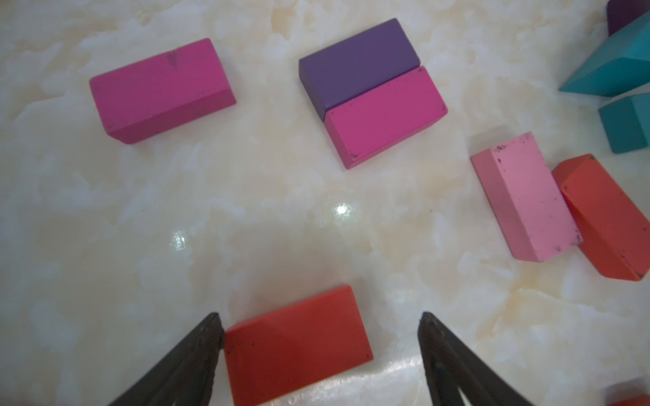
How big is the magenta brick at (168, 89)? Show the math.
Real span ≈ 6.0 cm
Endpoints: (99, 115), (223, 69)
Apparent span = √((223 - 99)² + (115 - 69)²) = 132 px
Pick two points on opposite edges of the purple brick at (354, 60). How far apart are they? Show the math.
Real span ≈ 2.8 cm
Endpoints: (343, 40), (370, 89)
Apparent span = √((370 - 343)² + (89 - 40)²) = 56 px
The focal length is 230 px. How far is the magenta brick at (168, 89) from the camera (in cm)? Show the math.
Distance = focal length × real span / apparent span = 230 × 6.0 / 132 = 10.5 cm
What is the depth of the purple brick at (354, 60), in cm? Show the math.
Distance = focal length × real span / apparent span = 230 × 2.8 / 56 = 11.5 cm
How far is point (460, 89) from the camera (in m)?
0.140
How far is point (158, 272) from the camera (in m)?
0.112
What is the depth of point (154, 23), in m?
0.128
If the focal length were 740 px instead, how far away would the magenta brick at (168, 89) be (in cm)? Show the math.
Distance = focal length × real span / apparent span = 740 × 6.0 / 132 = 33.6 cm
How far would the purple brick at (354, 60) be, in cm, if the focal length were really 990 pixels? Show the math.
Distance = focal length × real span / apparent span = 990 × 2.8 / 56 = 49.5 cm
